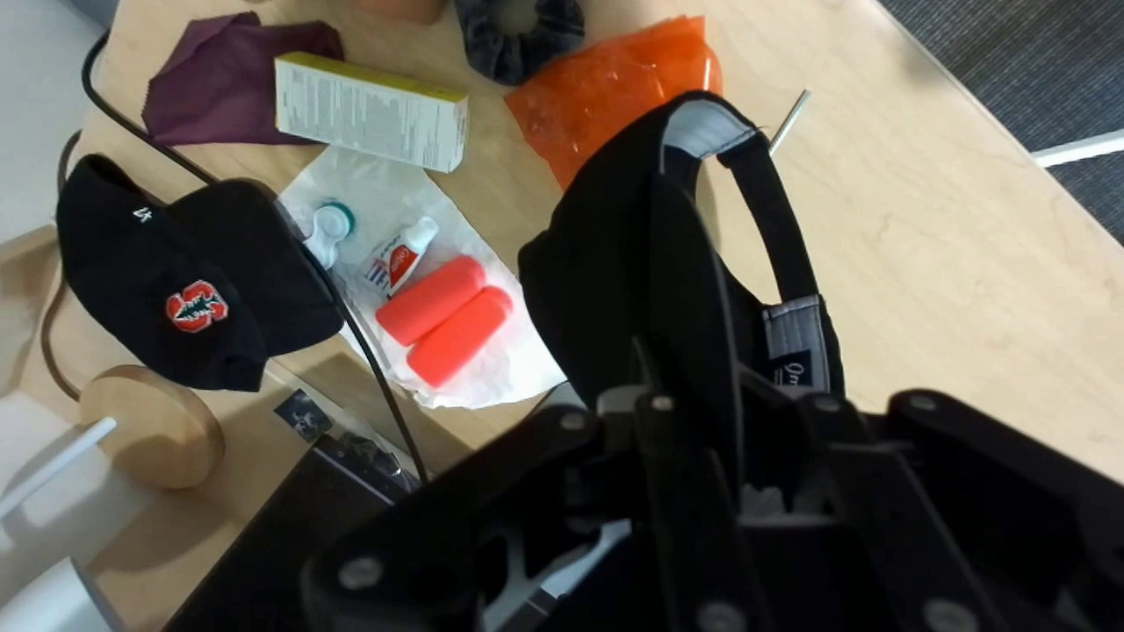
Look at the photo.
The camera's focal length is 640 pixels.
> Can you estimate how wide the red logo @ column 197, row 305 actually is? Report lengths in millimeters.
35 mm
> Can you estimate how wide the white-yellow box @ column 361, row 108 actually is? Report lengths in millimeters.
56 mm
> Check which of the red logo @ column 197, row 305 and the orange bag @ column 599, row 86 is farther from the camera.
the red logo
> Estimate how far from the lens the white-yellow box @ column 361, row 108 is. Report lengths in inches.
17.8 in
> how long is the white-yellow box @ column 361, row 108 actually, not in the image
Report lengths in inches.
5.4 in
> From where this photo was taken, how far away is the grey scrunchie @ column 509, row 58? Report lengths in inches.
16.9 in
